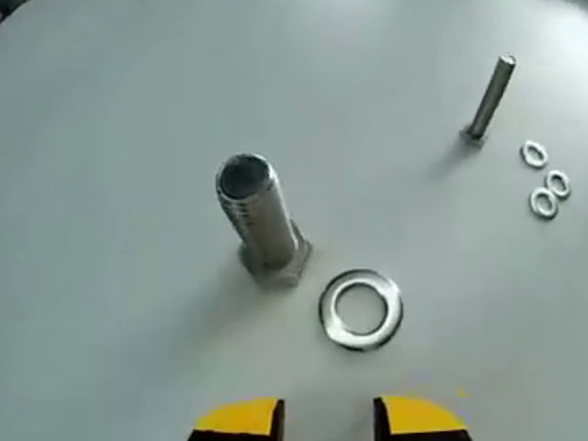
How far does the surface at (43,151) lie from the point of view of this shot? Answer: 22.2cm
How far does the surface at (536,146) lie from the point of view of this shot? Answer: 17.1cm
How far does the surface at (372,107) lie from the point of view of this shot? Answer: 19.5cm
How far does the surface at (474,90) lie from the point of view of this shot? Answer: 19.6cm
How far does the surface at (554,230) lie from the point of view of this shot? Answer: 14.8cm
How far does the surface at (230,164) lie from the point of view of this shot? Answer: 10.6cm
